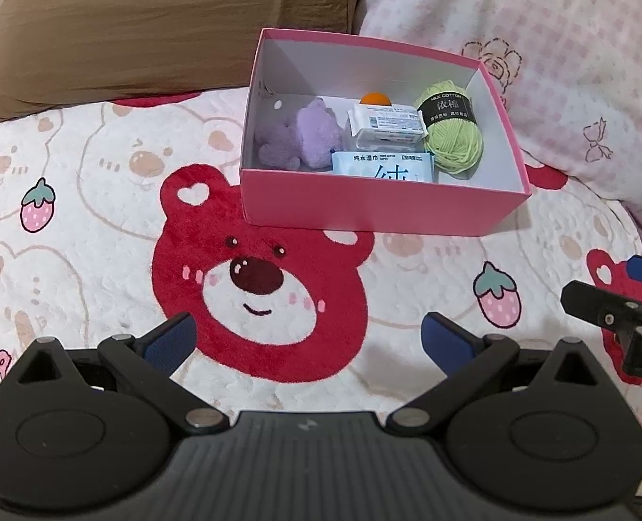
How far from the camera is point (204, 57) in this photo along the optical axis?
374 millimetres

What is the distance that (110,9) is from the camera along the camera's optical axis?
0.313 m

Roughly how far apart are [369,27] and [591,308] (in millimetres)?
426

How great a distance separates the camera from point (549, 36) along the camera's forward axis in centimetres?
32.5

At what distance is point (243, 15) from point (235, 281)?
31.6 cm

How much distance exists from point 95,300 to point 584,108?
68.0 centimetres

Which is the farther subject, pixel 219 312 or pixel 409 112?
pixel 409 112

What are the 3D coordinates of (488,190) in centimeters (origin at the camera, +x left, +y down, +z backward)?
(-15.6, -6.2, -29.5)

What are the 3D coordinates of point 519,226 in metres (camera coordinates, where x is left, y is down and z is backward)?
(-0.261, -0.040, -0.409)

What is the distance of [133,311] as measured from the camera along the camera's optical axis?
31.3 cm

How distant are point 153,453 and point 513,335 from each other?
1.313ft

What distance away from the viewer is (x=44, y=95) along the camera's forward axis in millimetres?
358

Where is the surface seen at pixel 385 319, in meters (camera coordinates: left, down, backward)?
(-0.065, 0.060, -0.352)

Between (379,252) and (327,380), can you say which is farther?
(379,252)

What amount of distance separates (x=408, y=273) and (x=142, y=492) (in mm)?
356

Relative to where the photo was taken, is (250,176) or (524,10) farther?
(524,10)

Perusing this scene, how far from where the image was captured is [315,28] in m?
0.367

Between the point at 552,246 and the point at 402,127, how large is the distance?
0.262 m

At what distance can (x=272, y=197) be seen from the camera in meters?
0.310

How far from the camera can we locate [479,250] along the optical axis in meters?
0.392

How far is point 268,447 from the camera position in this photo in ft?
0.179
